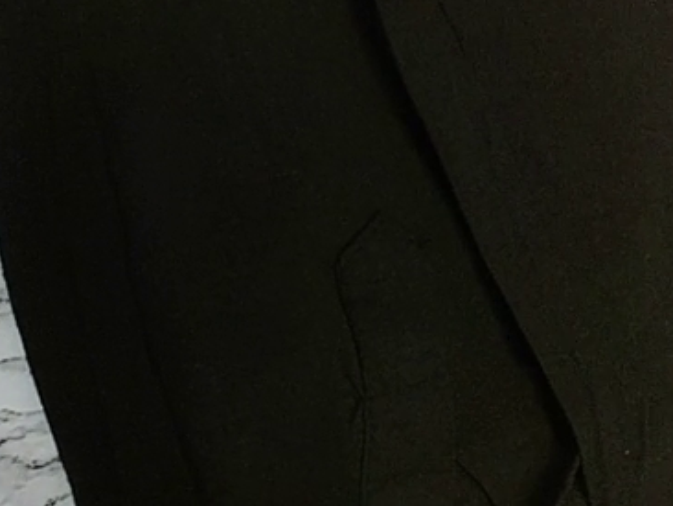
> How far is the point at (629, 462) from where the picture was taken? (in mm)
The depth is 175 mm.
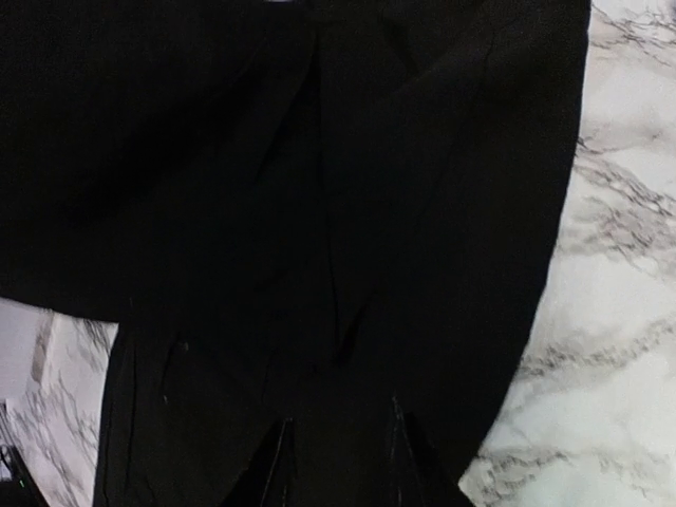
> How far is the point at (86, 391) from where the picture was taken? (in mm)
The depth is 291 mm.
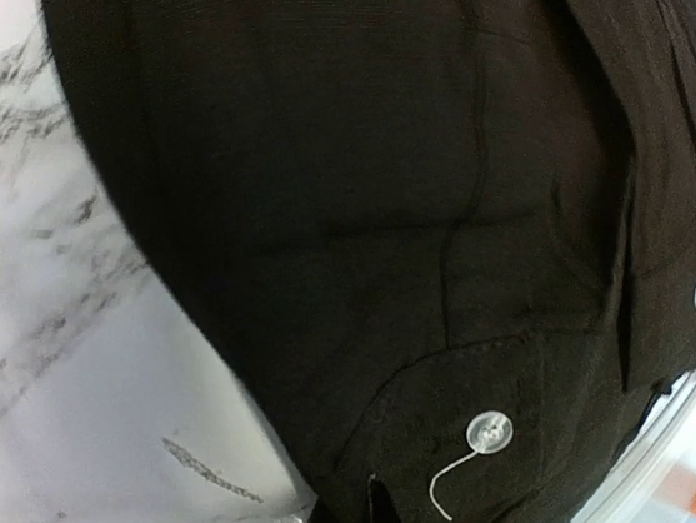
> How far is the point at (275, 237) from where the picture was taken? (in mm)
The depth is 74 mm.
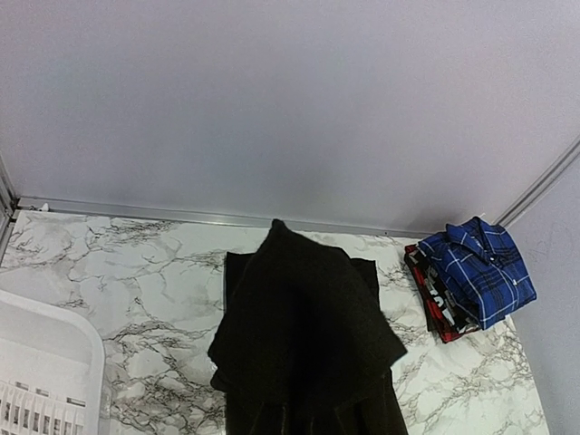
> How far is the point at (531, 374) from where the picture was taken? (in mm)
The depth is 554 mm.
